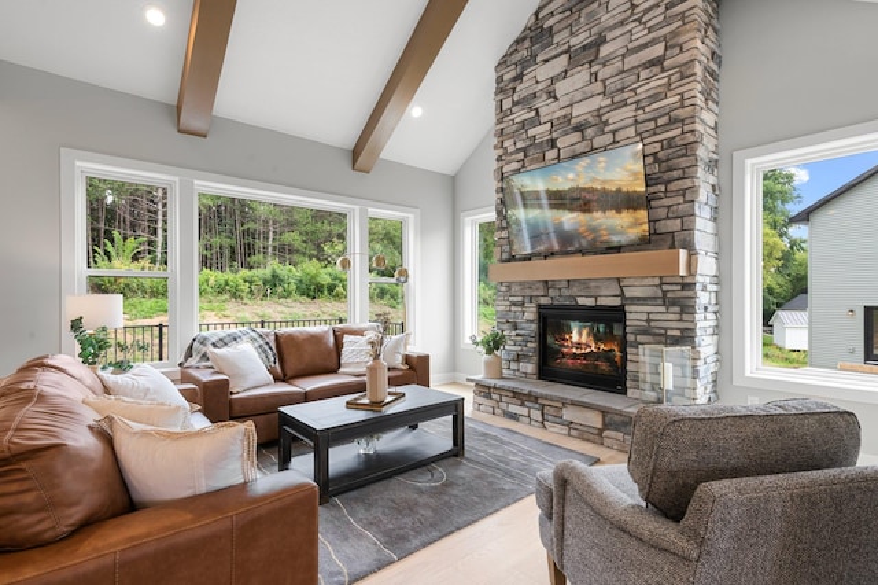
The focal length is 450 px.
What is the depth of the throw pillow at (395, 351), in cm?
444.9
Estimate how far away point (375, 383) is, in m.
2.982
